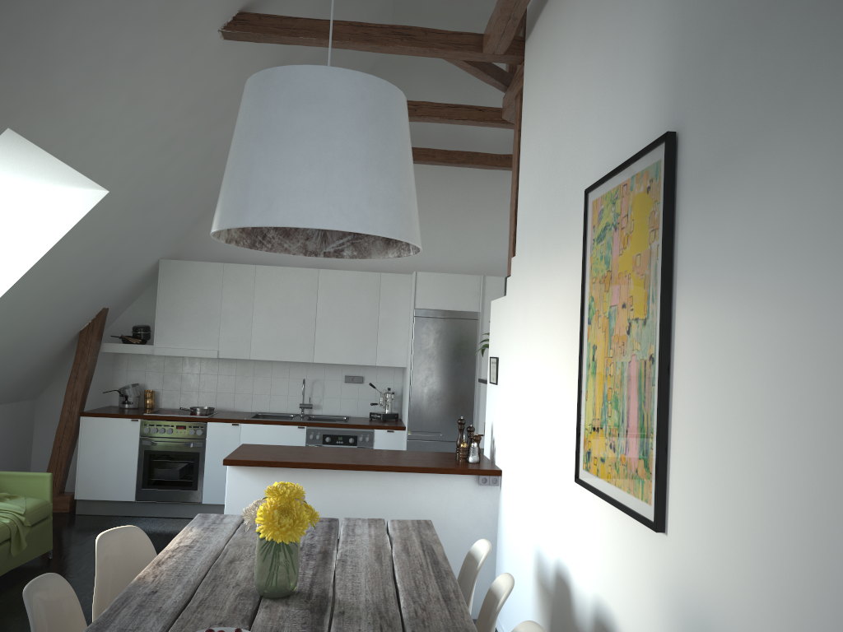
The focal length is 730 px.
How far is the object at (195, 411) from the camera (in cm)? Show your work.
Endpoints: (179, 408), (215, 408)
Actual size ≈ 34.1 cm
Apparent size = 215 − 179 = 36 px
Depth = focal length × actual size / apparent size = 730 × 34.1 / 36 = 691.5 cm
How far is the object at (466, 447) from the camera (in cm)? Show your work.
Endpoints: (472, 430), (463, 461)
Actual size ≈ 21.3 cm
Apparent size = √((472 − 463)² + (461 − 430)²) = 32 px
Depth = focal length × actual size / apparent size = 730 × 21.3 / 32 = 485.9 cm
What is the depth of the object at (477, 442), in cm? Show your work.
Endpoints: (478, 433), (474, 462)
Actual size ≈ 19.2 cm
Apparent size = √((478 − 474)² + (462 − 433)²) = 29 px
Depth = focal length × actual size / apparent size = 730 × 19.2 / 29 = 483.3 cm
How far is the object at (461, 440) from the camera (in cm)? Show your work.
Endpoints: (462, 416), (460, 461)
Actual size ≈ 29.5 cm
Apparent size = √((462 − 460)² + (461 − 416)²) = 45 px
Depth = focal length × actual size / apparent size = 730 × 29.5 / 45 = 478.6 cm
